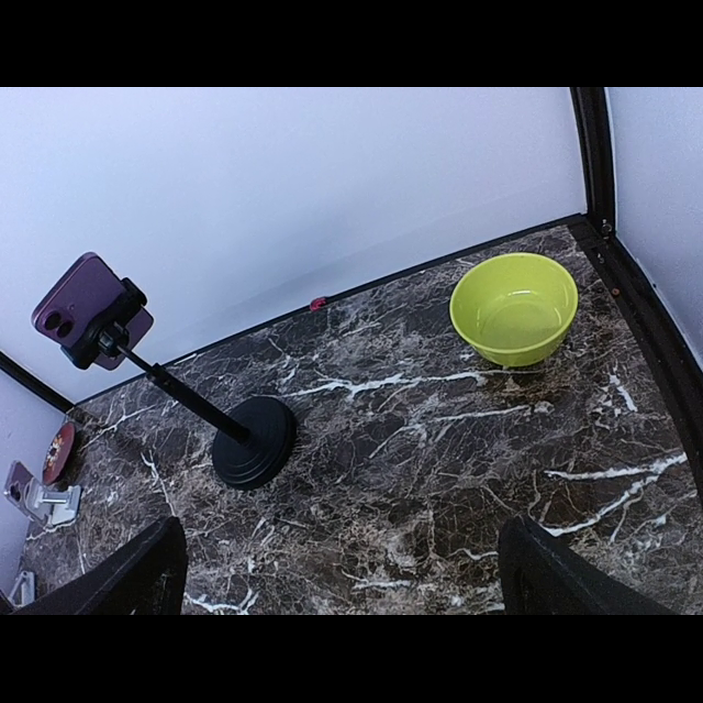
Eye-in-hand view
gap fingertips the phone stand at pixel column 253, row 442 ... 31.7 cm
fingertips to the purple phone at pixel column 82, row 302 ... left by 19.4 cm, up by 2.0 cm, forward by 16.5 cm
